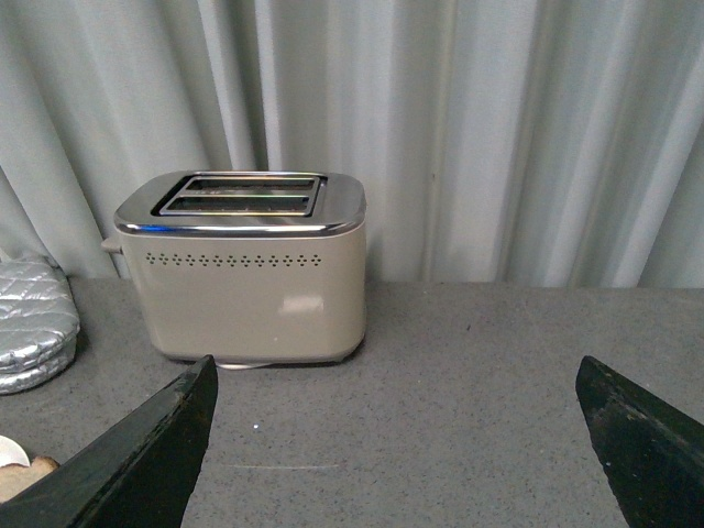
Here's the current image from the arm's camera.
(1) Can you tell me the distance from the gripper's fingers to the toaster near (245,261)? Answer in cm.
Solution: 33.3
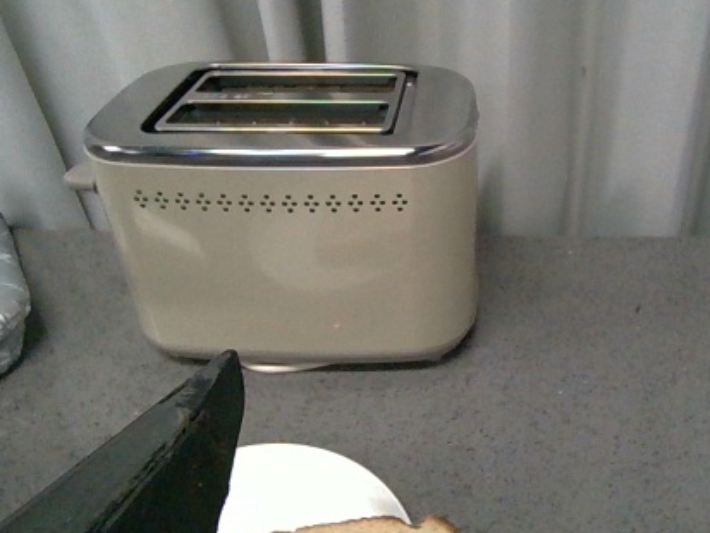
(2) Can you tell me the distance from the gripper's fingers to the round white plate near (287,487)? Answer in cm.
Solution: 35.4
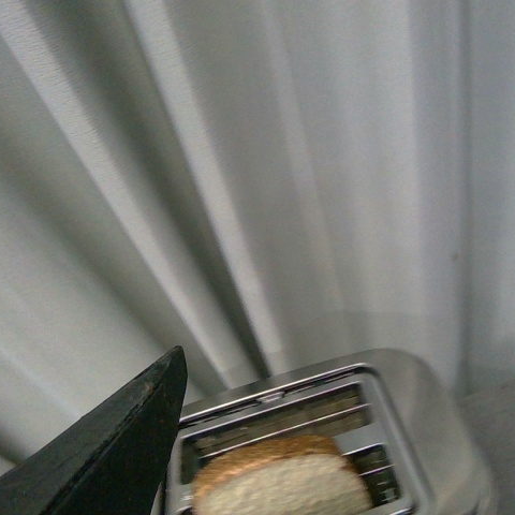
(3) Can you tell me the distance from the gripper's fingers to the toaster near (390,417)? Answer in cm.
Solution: 21.7
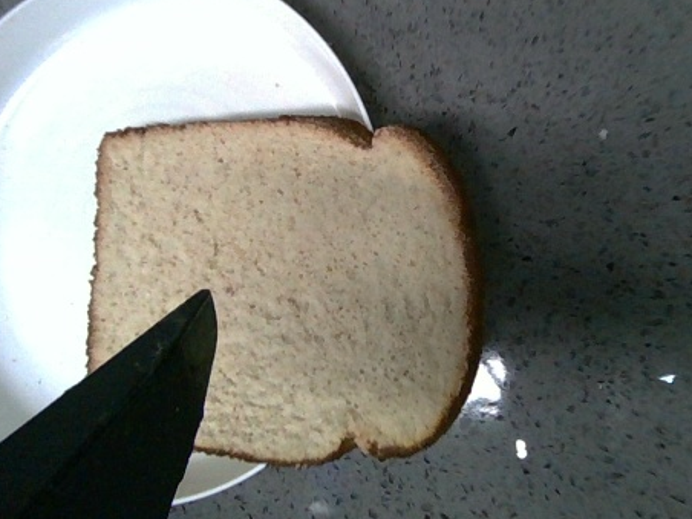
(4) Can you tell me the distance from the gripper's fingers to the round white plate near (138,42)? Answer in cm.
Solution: 18.1
